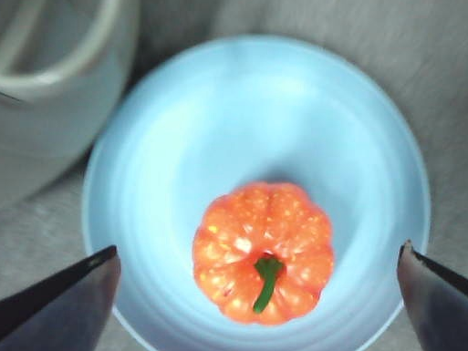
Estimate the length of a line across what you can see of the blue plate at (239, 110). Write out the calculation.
Real span ≈ 20.3 cm
Edges: (83, 217), (429, 200)
Apparent span = sqrt((429 - 83)^2 + (217 - 200)^2) = 346 px
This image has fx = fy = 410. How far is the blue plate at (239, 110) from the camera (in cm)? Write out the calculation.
Depth = focal length * real span / apparent span = 410 * 20.3 / 346 = 24.1 cm
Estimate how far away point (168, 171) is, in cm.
26.5
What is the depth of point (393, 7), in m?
0.273
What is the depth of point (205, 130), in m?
0.266
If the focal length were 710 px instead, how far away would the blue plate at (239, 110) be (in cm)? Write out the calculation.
Depth = focal length * real span / apparent span = 710 * 20.3 / 346 = 41.7 cm
